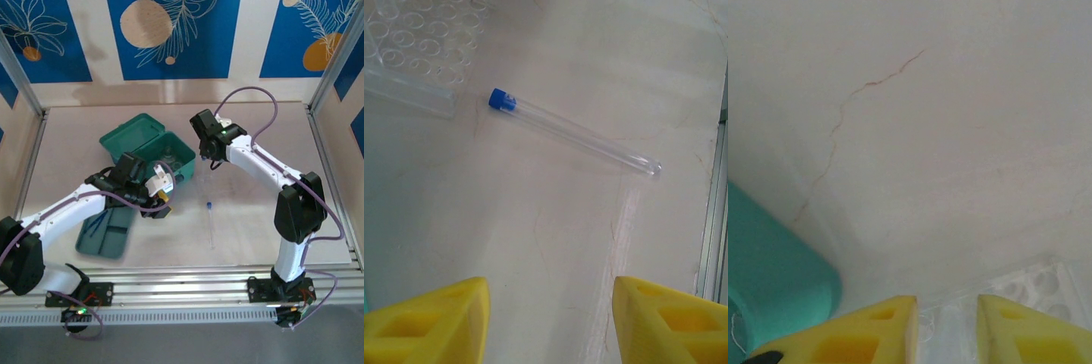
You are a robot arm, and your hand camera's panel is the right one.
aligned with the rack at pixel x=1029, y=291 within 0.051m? No.
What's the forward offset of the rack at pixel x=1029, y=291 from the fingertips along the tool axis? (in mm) Approximately 114mm.
